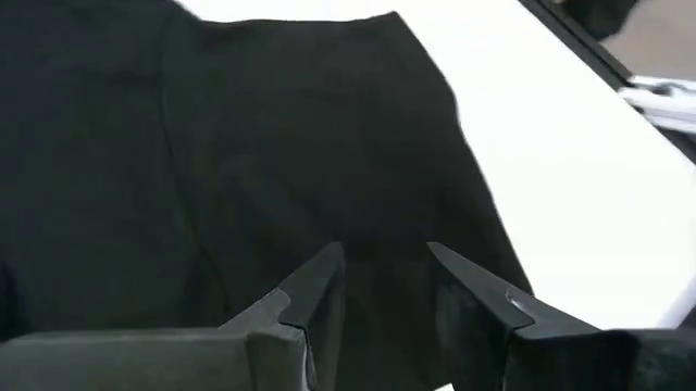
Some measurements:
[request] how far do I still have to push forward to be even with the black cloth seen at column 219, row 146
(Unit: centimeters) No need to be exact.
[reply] 9cm
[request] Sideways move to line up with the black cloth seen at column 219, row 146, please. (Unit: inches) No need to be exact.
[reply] left 3in
